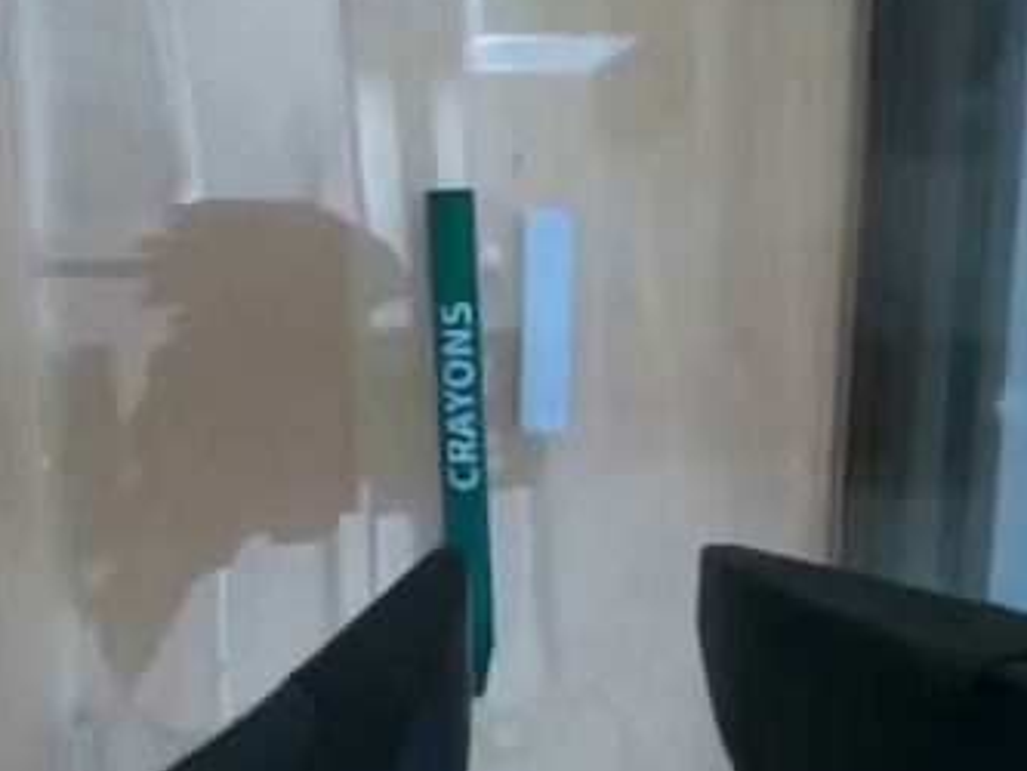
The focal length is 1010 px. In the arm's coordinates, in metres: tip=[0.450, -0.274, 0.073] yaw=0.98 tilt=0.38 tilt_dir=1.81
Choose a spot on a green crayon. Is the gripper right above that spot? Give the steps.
Green crayon: at (461, 436)
Going straight down, the gripper lands at: (438, 500)
Offset right in the image ≈ 0.004 m
Offset up in the image ≈ 0.011 m
Image right, in the arm's axes = (cos(yaw), sin(yaw)) = (cos(0.98), sin(0.98)) = (0.557, 0.830)
Image up, in the arm's axes = (-sin(yaw), cos(yaw)) = (-0.830, 0.557)
Move = offset right * image right + offset up * image up = 0.004 * (0.557, 0.830) + 0.011 * (-0.830, 0.557) = (-0.007, 0.009) m
New position = tip + move = (0.450, -0.274) + (-0.007, 0.009) = (0.443, -0.265) m
Length of the move = sqrt((-0.007)^2 + 0.009^2) = 0.011 m
Lined up (within 0.02 m)? 0.011 < 0.02, so yes
